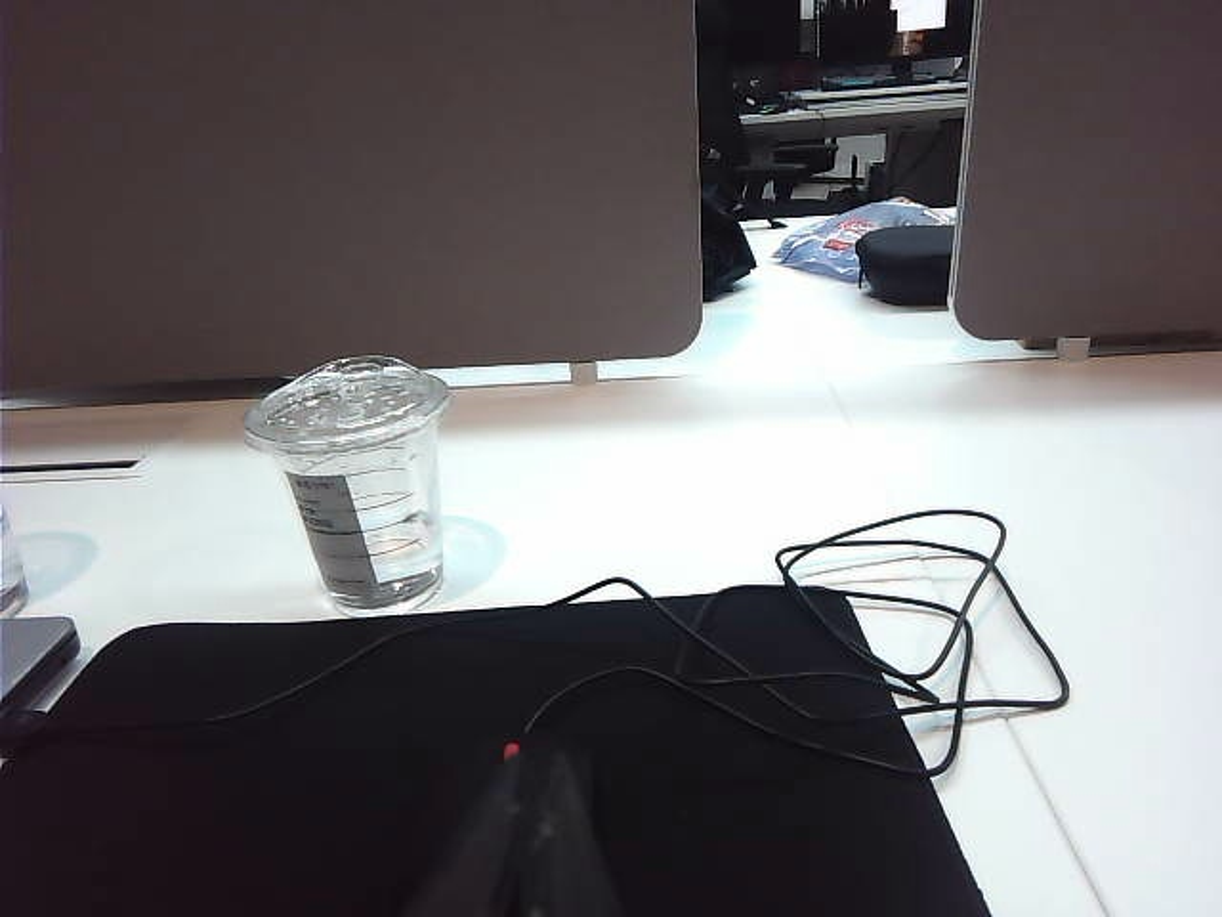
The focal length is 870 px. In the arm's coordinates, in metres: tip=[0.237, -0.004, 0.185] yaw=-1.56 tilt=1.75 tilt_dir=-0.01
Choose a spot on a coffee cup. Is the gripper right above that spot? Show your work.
Coffee cup: at (356, 490)
Where the gripper would land: below the picture
Offset right in the picture ≈ -0.125 m
Offset up in the picture ≈ 0.293 m
Picture right, in the arm's axes = (cos(yaw), sin(yaw)) = (cos(-1.56), sin(-1.56)) = (0.011, -1.000)
Picture up, in the arm's axes = (-sin(yaw), cos(yaw)) = (1.000, 0.011)
Move = offset right * picture right + offset up * picture up = -0.125 * (0.011, -1.000) + 0.293 * (1.000, 0.011) = (0.292, 0.128) m
New position = tip + move = (0.237, -0.004) + (0.292, 0.128) = (0.529, 0.124) m
Length of the move = sqrt(0.292^2 + 0.128^2) = 0.319 m
Lined up (within 0.02 m)? 0.319 >= 0.02, so no
